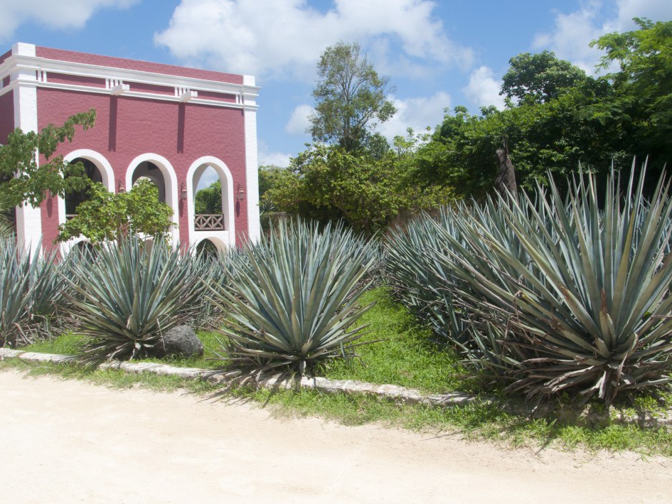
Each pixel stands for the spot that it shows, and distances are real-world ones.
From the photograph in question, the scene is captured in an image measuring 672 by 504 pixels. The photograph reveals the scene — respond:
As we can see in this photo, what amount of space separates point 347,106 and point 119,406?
3396 centimetres

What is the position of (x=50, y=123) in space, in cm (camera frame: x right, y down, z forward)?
(-856, -387, 2089)

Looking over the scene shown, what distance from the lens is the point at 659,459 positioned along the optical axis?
409 cm

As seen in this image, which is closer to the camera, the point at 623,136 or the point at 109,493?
the point at 109,493

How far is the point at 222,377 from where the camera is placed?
6.90 metres

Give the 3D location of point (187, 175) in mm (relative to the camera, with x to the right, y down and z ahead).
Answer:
(-5200, -2668, 23988)

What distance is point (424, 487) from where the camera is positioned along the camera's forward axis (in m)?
4.05

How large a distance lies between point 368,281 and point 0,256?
577 centimetres

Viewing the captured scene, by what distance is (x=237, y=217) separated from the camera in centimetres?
2535

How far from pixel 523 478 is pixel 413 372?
90.5 inches

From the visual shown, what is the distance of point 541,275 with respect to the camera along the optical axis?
527 centimetres

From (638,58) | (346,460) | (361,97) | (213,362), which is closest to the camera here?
(346,460)

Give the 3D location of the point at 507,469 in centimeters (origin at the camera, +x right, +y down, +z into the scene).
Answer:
(111, 141, 423)

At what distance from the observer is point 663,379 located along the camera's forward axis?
15.4 feet

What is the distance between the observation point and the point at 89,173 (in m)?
24.9

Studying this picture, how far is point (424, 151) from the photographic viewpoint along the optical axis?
24.1 m

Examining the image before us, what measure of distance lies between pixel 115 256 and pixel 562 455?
628 cm

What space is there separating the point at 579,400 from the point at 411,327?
3637 mm

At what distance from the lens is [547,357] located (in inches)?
195

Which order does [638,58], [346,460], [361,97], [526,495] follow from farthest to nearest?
[361,97], [638,58], [346,460], [526,495]

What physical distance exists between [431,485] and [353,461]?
27.6 inches

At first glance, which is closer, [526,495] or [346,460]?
[526,495]

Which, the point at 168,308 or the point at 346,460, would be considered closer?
the point at 346,460
